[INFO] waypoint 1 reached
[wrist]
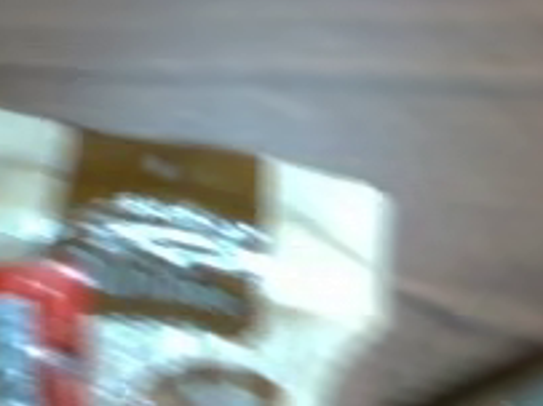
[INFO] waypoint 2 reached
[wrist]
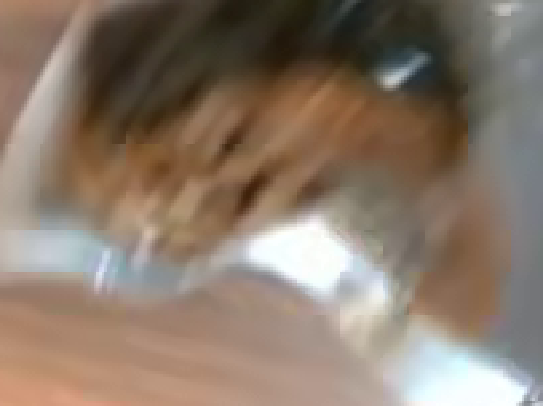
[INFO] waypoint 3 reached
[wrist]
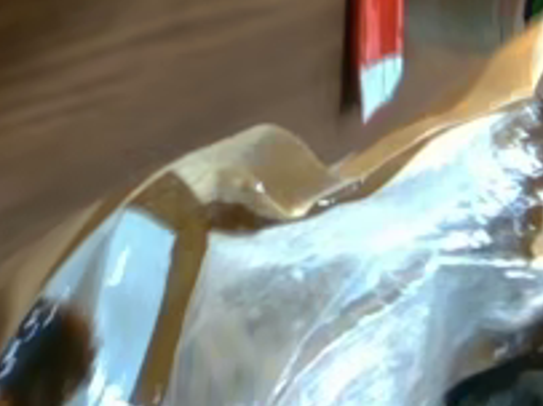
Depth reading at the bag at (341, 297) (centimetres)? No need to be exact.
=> 13 centimeters.
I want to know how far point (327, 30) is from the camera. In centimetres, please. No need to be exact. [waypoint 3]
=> 35 centimeters.
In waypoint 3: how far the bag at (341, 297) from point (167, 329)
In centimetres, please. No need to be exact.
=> 3 centimeters.
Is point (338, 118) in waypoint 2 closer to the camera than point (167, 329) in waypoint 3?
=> Yes.
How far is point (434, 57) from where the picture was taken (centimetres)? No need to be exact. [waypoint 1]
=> 32 centimeters.
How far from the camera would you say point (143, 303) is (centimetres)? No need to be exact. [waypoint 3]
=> 11 centimeters.
